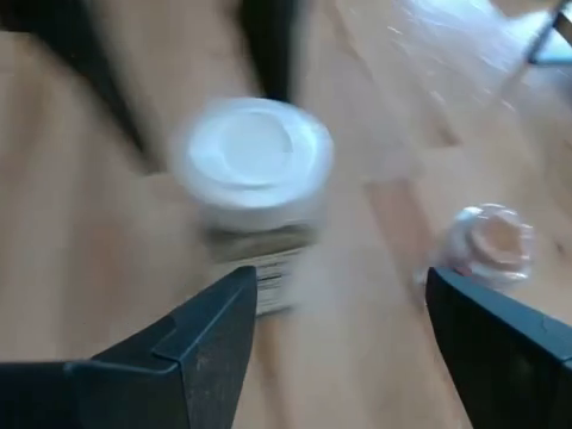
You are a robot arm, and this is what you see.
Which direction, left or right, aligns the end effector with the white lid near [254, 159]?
Left.
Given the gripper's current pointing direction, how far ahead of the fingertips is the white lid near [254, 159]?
0.019 m.
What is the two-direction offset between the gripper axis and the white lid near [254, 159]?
0.026 m left, 0.031 m up.
